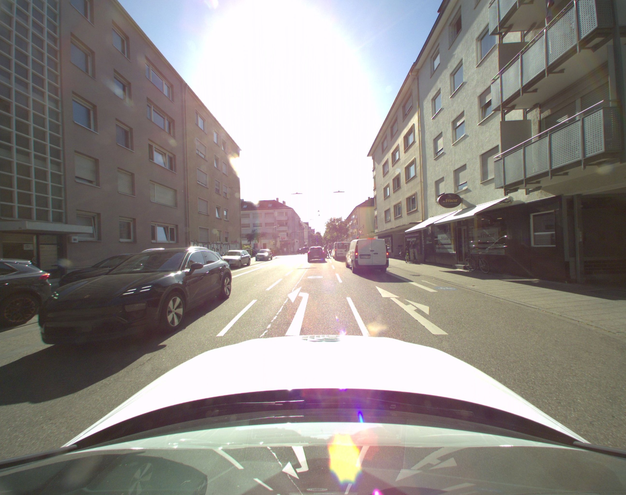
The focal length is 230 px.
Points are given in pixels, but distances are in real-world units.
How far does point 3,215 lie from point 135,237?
5.88 m

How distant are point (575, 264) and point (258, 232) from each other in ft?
209

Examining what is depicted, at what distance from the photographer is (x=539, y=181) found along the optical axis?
24.6 feet

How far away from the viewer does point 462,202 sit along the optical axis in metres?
12.8

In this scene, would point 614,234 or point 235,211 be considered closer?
point 614,234

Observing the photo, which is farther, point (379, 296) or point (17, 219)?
point (17, 219)

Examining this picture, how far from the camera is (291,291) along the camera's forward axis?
8036mm

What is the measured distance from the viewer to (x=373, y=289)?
7984 mm

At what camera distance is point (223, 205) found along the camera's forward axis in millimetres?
27475

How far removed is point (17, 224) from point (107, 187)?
497 centimetres

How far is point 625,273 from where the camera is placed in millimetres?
7429

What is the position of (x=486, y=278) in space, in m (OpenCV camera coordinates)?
(6.73, 1.27, 9.35)

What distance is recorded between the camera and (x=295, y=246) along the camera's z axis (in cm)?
7059

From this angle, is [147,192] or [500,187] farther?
[147,192]

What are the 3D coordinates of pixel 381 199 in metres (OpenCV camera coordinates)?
(8.16, -5.88, 29.65)

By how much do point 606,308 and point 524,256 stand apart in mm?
4496

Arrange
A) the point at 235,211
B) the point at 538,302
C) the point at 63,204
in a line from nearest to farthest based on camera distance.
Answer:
the point at 538,302
the point at 63,204
the point at 235,211

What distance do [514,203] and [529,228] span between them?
50.0 inches

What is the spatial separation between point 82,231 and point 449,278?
625 inches

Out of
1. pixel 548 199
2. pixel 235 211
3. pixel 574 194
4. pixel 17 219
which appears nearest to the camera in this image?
pixel 574 194

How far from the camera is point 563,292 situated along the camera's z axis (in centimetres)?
638

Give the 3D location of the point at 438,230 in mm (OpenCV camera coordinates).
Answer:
(8778, -1109, 16911)

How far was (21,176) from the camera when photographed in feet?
29.8
